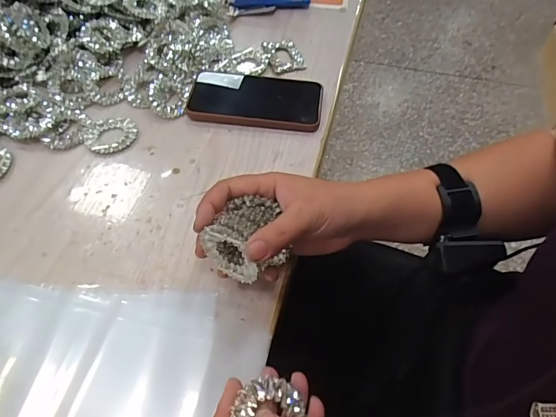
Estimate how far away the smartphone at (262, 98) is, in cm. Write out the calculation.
Opposite edges: (189, 95), (321, 107)
True span parallel to the image plane ~ 16.1 cm
Span in the image = sqrt((321 - 189)**2 + (107 - 95)**2) = 133 px
Focal length ~ 400 px
Depth = focal length * true span / span in the image = 400 * 16.1 / 133 = 48.4 cm
